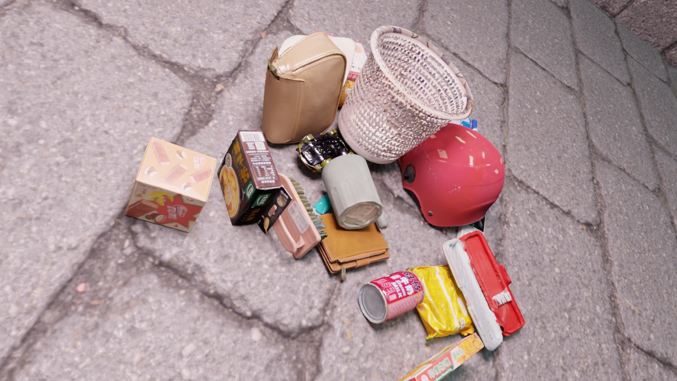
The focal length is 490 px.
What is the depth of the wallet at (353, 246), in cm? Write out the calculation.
Opposite edges: (329, 212), (356, 268)
Real size ≈ 10.6 cm
Size in the image = sqrt((356 - 329)^2 + (268 - 212)^2) = 62 px
Depth = focal length * real size / size in the image = 490 * 10.6 / 62 = 83.8 cm
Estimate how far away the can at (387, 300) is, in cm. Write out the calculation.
Opposite edges: (360, 309), (421, 282)
Real size ≈ 10.8 cm
Size in the image = sqrt((421 - 360)^2 + (309 - 282)^2) = 67 px
Depth = focal length * real size / size in the image = 490 * 10.8 / 67 = 79.0 cm
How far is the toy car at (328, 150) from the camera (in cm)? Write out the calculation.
Opposite edges: (300, 160), (342, 138)
Real size ≈ 9.0 cm
Size in the image = sqrt((342 - 300)^2 + (160 - 138)^2) = 47 px
Depth = focal length * real size / size in the image = 490 * 9.0 / 47 = 93.8 cm
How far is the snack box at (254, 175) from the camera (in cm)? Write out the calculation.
Opposite edges: (231, 143), (268, 230)
Real size ≈ 14.5 cm
Size in the image = sqrt((268 - 231)^2 + (230 - 143)^2) = 95 px
Depth = focal length * real size / size in the image = 490 * 14.5 / 95 = 74.8 cm
